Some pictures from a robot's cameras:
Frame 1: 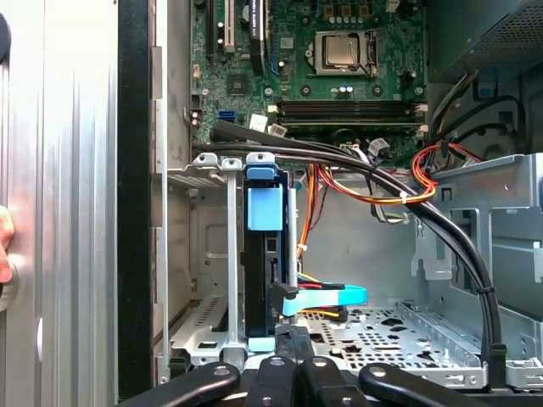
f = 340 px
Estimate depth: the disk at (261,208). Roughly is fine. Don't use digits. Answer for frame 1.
eight inches
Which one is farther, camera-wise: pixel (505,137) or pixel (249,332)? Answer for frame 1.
pixel (505,137)
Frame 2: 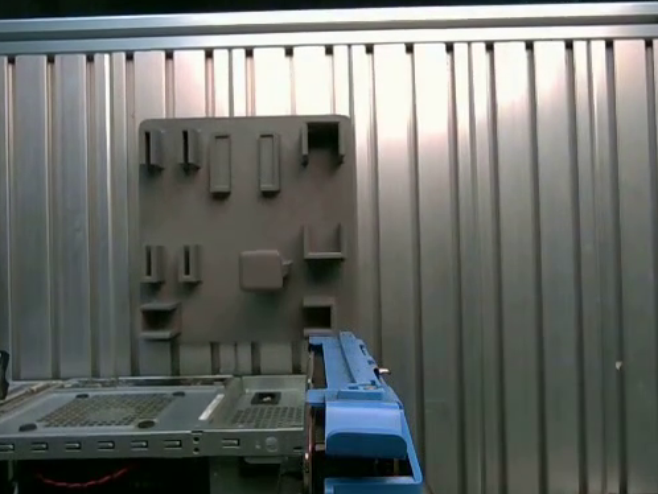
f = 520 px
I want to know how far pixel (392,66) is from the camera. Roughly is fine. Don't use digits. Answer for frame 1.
fourteen inches
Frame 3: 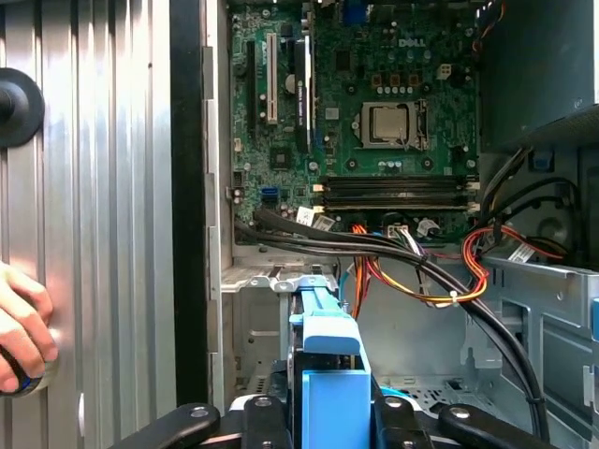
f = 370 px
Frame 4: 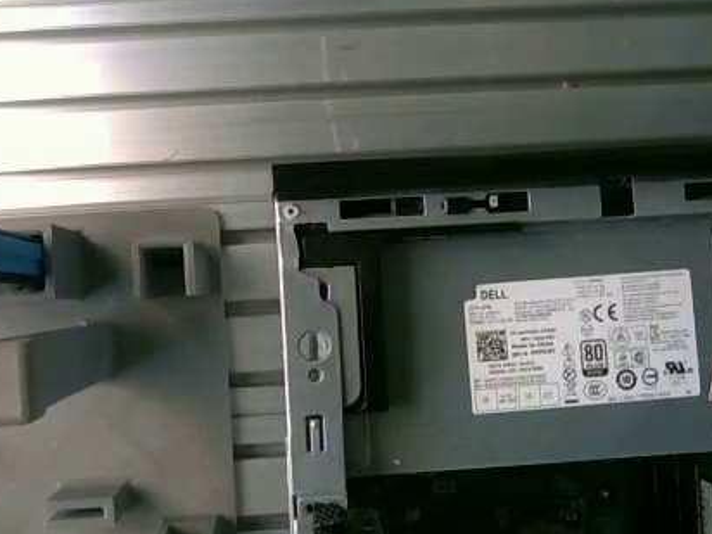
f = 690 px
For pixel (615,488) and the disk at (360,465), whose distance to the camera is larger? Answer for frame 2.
pixel (615,488)
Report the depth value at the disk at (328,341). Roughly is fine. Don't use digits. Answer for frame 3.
four inches
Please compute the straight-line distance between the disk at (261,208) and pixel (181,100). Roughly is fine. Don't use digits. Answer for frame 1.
seven inches
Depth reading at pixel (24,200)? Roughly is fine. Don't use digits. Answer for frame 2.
twenty inches
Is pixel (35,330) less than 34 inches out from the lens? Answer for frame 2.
yes
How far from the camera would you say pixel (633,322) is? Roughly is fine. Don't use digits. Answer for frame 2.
twenty inches
